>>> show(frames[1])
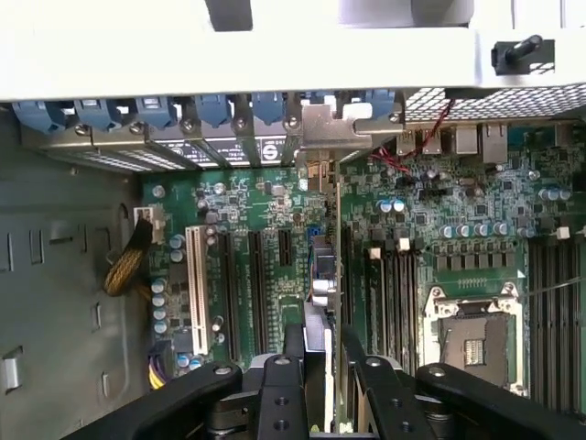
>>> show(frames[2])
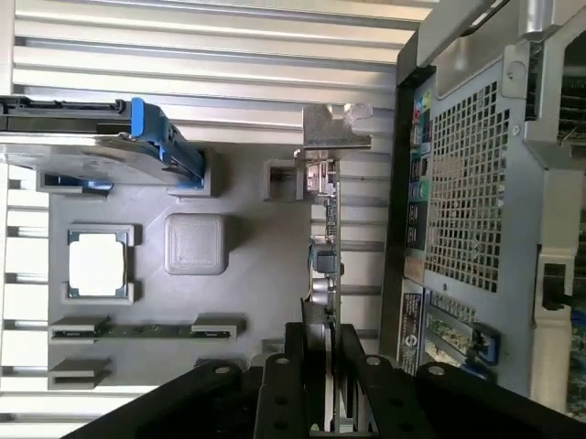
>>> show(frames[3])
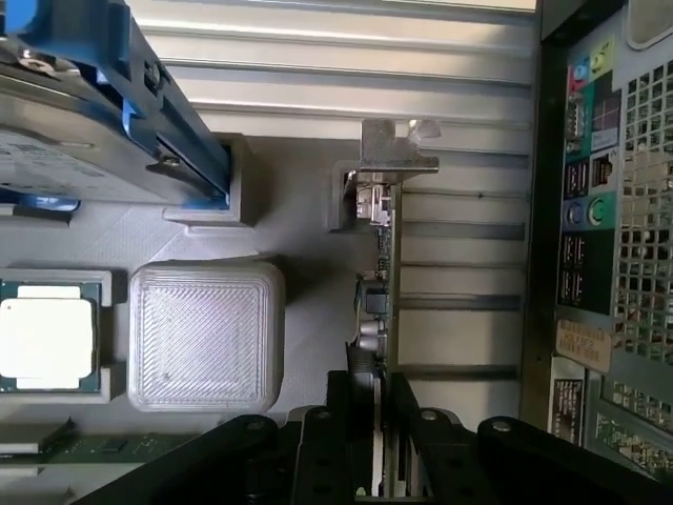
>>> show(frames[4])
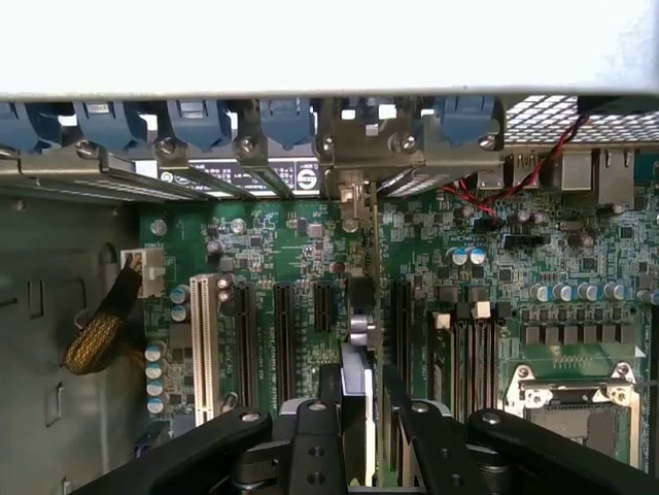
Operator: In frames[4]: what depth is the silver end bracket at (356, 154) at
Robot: 10.4 centimetres.
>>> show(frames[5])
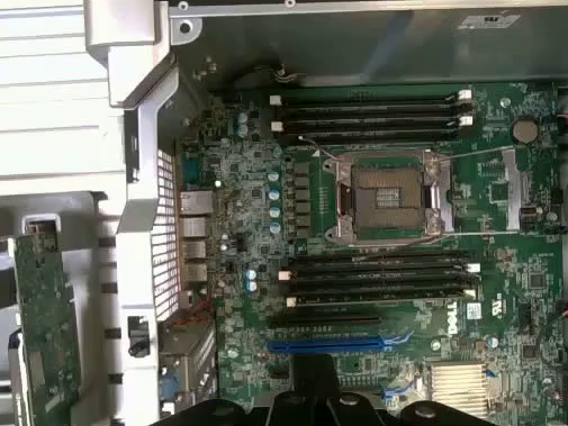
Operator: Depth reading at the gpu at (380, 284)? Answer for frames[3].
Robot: 14.8 centimetres.
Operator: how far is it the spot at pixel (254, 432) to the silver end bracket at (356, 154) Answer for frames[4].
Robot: 7.3 centimetres.
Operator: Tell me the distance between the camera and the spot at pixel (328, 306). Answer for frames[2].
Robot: 14.5 centimetres.
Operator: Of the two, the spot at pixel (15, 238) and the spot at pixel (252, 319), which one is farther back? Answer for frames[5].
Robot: The spot at pixel (252, 319).
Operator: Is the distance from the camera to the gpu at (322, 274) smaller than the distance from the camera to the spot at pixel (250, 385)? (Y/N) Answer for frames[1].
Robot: N.
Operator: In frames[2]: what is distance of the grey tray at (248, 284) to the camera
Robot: 30.7 centimetres.
